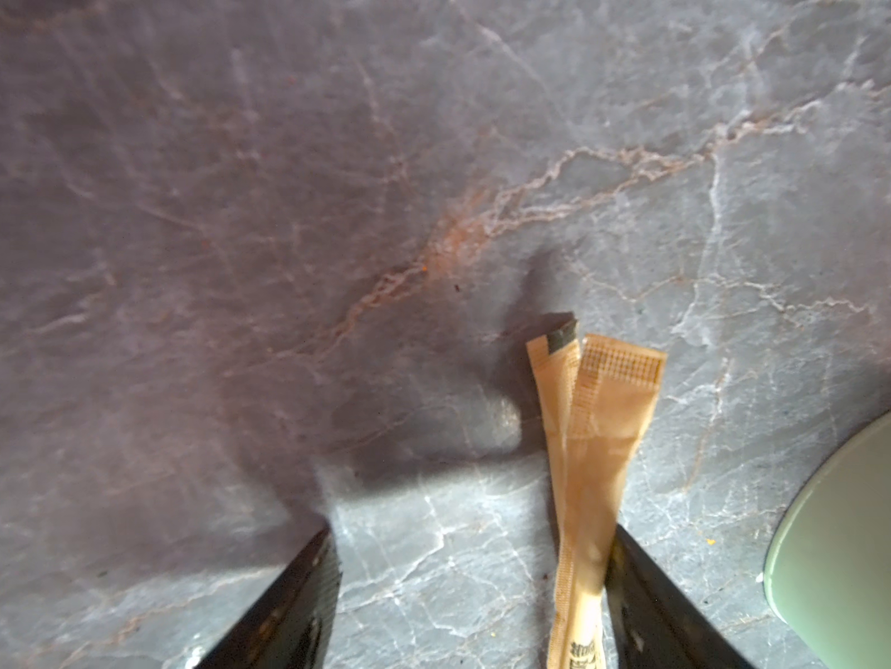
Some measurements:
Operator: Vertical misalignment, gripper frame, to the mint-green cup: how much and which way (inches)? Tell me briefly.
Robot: Go 0.5 in down.
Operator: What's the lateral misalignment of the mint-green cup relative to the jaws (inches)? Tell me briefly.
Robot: Something like 4.6 in right.
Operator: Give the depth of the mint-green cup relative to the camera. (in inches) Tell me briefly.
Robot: It's 4.2 in away.
